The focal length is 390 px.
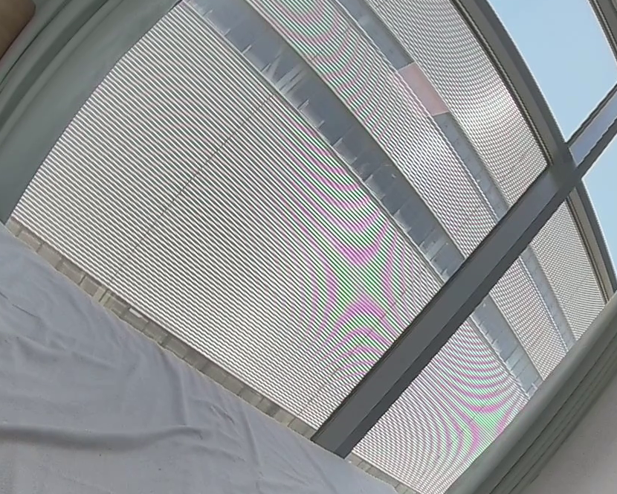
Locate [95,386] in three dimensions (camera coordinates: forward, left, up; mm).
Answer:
(603, 380, -219)

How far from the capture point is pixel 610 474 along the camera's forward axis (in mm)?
1320

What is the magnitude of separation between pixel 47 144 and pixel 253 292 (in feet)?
2.425

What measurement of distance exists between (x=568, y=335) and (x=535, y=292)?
0.400m

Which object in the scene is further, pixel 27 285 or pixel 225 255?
pixel 225 255

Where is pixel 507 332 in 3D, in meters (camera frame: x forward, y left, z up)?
(1.566, -0.893, -0.347)

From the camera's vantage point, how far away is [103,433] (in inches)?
19.56

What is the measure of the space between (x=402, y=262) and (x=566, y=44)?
1.410 meters

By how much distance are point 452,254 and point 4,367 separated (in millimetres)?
1493

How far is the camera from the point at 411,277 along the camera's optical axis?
148.2cm

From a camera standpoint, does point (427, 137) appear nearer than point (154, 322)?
No

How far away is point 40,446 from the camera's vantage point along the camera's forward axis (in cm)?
38.3

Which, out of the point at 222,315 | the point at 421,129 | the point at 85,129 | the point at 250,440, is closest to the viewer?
the point at 250,440

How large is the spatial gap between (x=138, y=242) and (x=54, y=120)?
0.412 metres

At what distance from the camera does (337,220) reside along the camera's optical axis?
1347mm

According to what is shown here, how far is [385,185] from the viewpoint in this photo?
139.8 centimetres

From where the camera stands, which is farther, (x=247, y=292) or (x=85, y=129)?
(x=247, y=292)

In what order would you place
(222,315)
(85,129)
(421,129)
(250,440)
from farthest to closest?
1. (421,129)
2. (222,315)
3. (85,129)
4. (250,440)

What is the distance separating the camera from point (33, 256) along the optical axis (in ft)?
2.922

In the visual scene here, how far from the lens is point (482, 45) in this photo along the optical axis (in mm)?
1468

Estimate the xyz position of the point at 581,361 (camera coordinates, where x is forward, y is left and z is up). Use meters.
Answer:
(1.594, -1.378, -0.499)

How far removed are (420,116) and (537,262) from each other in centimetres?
83.7

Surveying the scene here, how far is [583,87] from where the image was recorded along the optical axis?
1.699 m
